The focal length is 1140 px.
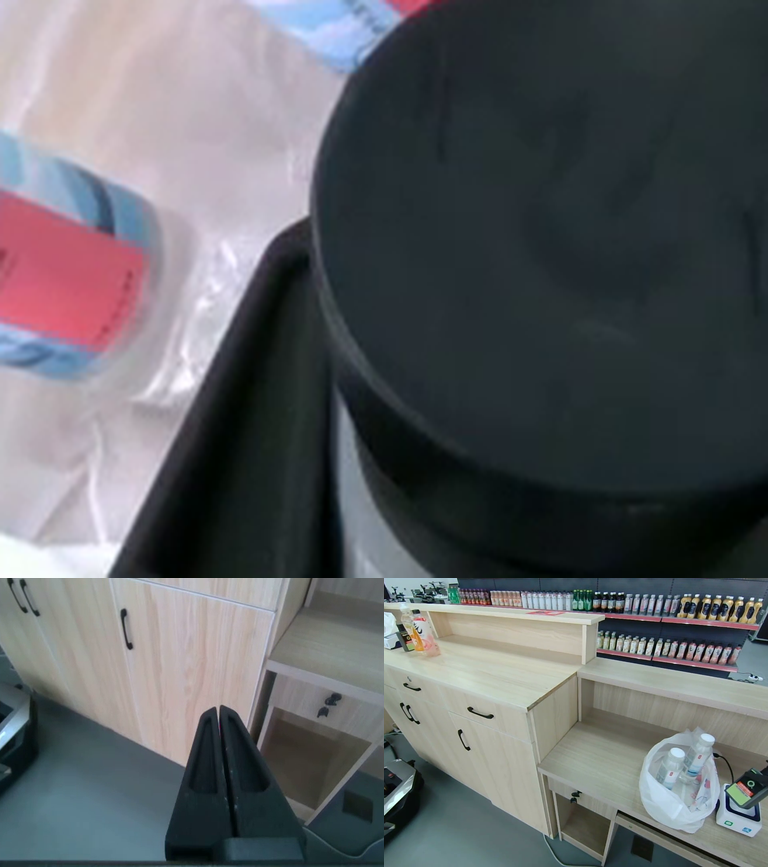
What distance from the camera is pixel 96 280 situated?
0.974 feet

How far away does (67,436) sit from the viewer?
1.231 feet

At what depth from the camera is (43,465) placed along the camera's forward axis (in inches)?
14.76

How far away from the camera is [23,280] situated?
0.280 metres

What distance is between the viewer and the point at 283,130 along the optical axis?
1.193 feet

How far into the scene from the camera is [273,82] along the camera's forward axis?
36.8cm

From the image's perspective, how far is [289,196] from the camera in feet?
1.171

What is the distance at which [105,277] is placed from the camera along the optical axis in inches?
11.75
